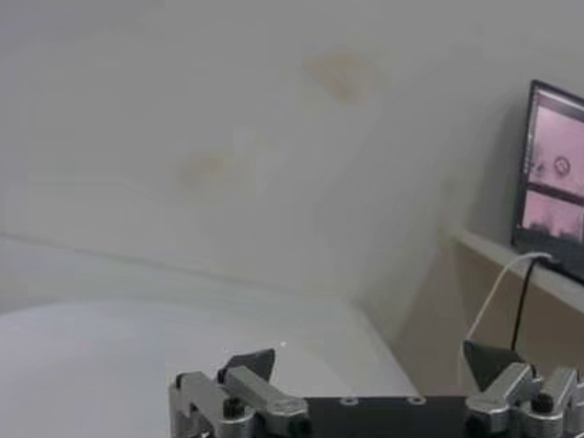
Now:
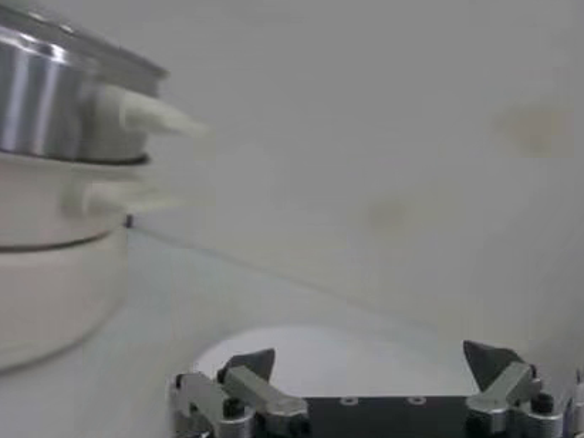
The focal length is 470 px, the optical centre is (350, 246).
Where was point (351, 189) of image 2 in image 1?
[152, 149]
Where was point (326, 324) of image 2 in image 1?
[127, 296]
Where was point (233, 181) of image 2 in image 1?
[6, 146]
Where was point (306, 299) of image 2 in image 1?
[109, 271]
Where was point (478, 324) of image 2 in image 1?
[303, 278]
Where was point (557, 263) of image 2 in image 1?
[373, 211]
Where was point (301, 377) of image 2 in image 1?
[74, 356]
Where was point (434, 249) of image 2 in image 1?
[250, 206]
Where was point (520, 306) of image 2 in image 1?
[343, 255]
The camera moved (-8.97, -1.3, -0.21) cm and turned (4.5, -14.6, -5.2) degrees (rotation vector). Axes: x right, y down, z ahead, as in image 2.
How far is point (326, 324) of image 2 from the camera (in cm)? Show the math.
In image 1: (127, 296)
Lens distortion: small
Corrected for the turn = (127, 296) rotated by (-4.5, 14.6, 5.2) degrees = (254, 314)
Shift in x = 254 - 326 = -72 px
Pixels from centre = 254 - 350 = -96 px
Depth = (focal length * move right - pixels from centre * move ahead) / shift = (470 * (-8.97) - (-96) * (-0.21)) / (-72) = (-4215.9 - 20.16) / (-72) = -4236.06 / (-72) = 58.8 cm
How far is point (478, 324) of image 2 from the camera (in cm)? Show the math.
In image 1: (303, 278)
Lens distortion: small
Corrected for the turn = (303, 278) rotated by (-4.5, 14.6, 5.2) degrees = (419, 317)
Shift in x = 419 - 478 = -59 px
Pixels from centre = 419 - 350 = 69 px
Depth = (focal length * move right - pixels from centre * move ahead) / shift = (470 * (-8.97) - 69 * (-0.21)) / (-59) = (-4215.9 - (-14.49)) / (-59) = -4201.41 / (-59) = 71.2 cm
